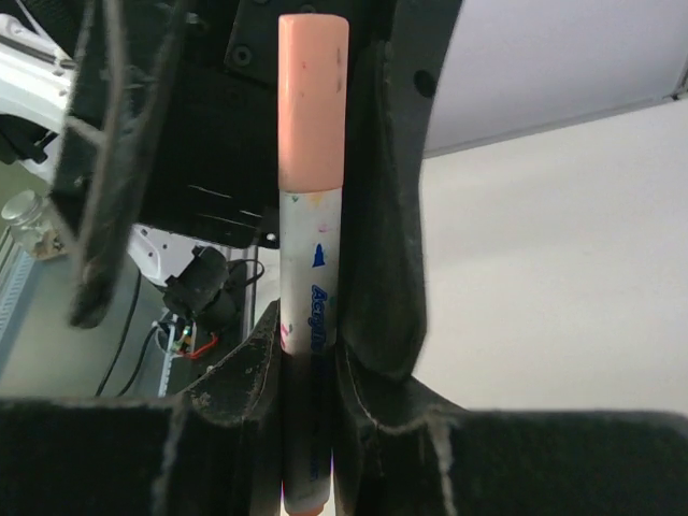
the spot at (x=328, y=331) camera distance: 10 cm
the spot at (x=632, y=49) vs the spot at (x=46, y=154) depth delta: 28 cm
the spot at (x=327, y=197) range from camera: 9 cm
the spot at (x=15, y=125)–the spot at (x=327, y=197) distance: 45 cm
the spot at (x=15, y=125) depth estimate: 40 cm
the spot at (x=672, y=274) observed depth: 56 cm
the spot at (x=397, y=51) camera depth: 12 cm
